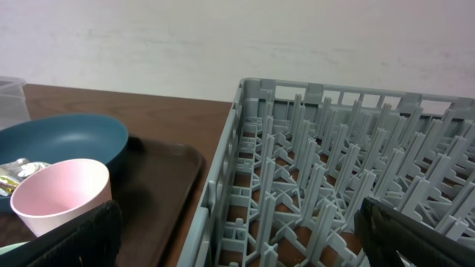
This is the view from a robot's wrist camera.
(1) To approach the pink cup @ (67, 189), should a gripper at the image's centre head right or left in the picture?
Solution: left
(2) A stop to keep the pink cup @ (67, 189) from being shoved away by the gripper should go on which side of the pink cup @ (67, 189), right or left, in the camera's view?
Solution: left
